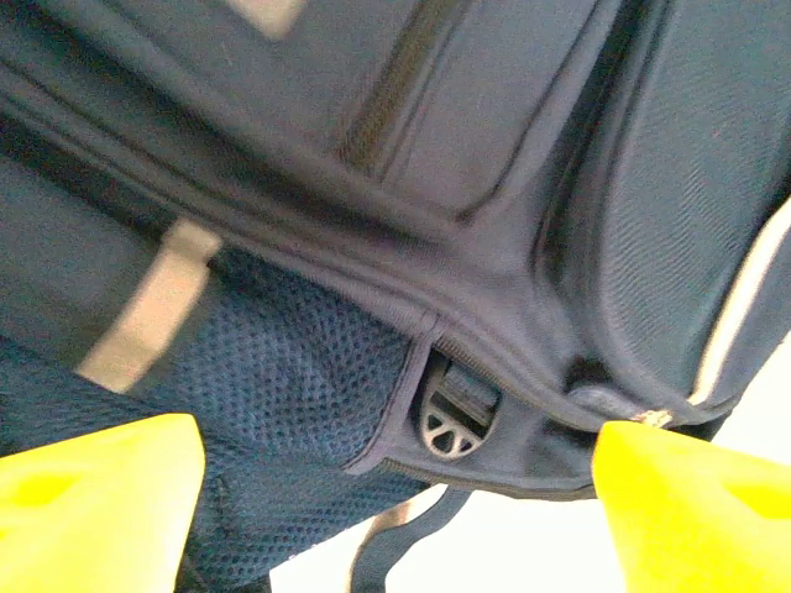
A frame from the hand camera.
Q1. Does reaching the plastic buckle near (451, 421) mean moving the hand left or right? Tell me briefly.
A1. Looks like right.

Q2. What's the along-axis gap between the gripper tips and the plastic buckle near (451, 421)? (Unit: centimeters) Tell me briefly.
A2. The plastic buckle near (451, 421): 6.0 centimetres.

